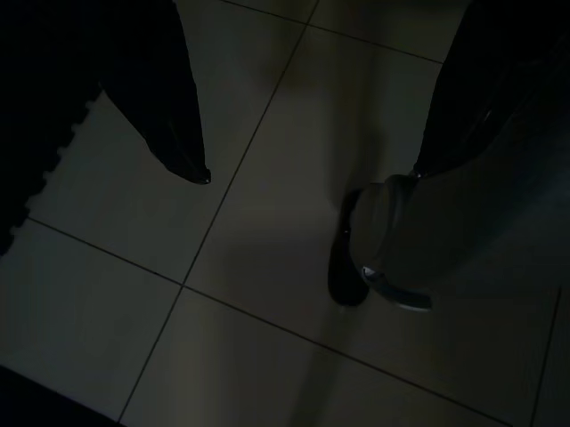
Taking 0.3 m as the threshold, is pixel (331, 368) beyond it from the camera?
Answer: yes
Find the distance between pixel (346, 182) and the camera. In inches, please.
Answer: about 25.0 in
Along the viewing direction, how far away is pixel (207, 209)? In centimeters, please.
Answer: about 64.8 cm
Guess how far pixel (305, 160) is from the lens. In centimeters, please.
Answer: about 65.2 cm
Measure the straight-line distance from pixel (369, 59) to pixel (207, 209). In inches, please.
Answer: about 17.1 in
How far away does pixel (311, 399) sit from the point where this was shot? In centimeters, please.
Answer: about 54.8 cm
